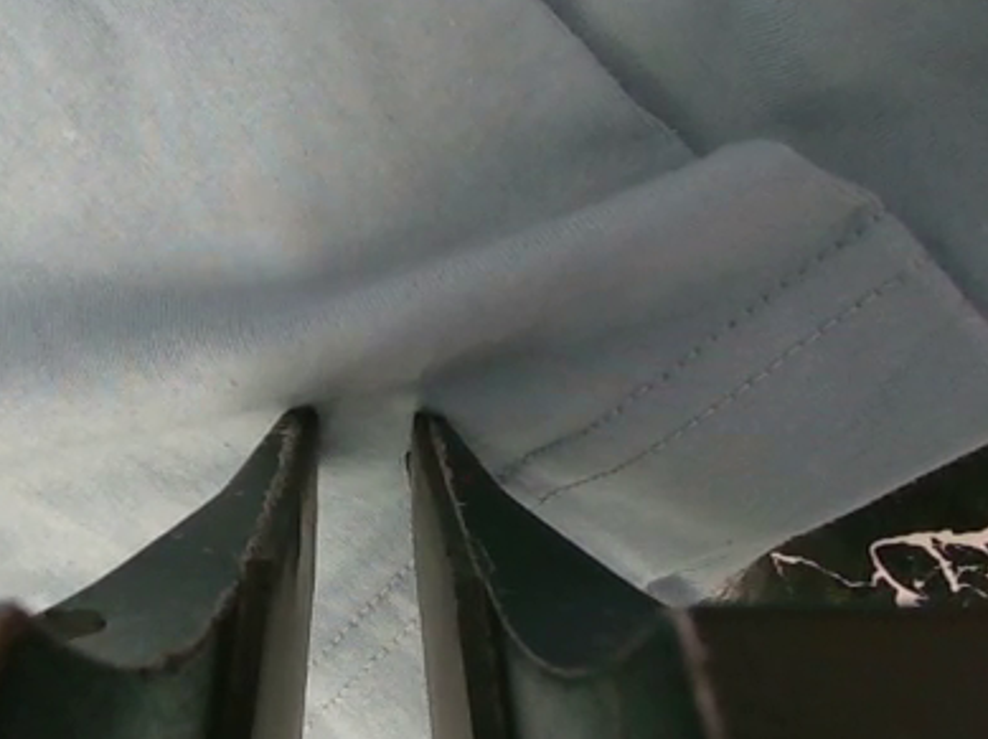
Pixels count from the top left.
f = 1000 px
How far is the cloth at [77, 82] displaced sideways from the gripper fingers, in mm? Left by 42mm
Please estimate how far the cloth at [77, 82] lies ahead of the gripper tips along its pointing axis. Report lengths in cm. 3.9cm
